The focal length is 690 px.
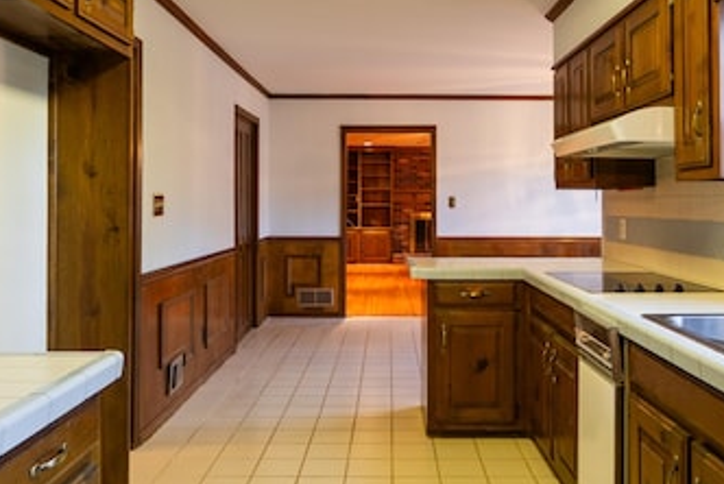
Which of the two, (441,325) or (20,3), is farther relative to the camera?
(441,325)

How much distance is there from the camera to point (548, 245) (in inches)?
294

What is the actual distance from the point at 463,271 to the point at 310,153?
4.15 meters

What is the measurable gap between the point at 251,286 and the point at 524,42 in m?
3.48

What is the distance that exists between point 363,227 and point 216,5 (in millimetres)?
9540

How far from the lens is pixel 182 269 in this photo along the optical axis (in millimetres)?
4301

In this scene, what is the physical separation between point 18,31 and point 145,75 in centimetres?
150

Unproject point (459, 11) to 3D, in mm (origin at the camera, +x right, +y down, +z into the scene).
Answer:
(600, -1422, 4241)

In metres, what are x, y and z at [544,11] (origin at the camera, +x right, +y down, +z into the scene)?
(1.11, -1.41, 4.19)

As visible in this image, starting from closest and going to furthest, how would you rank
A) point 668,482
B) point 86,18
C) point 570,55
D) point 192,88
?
point 668,482, point 86,18, point 570,55, point 192,88

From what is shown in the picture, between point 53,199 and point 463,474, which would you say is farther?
point 463,474

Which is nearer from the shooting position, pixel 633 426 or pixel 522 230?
pixel 633 426

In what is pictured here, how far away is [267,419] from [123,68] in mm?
2219

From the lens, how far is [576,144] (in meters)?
3.01

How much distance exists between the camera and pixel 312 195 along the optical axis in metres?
7.45

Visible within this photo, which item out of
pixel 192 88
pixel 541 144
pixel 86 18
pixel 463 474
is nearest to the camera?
pixel 86 18

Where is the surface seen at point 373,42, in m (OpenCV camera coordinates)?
(0.09, -1.47, 5.05)

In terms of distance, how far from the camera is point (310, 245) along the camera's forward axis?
742 centimetres

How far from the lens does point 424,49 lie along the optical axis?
207 inches

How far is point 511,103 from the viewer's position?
288 inches

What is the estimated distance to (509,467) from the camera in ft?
10.6

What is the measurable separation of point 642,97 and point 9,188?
239 cm

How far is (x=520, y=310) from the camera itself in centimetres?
353
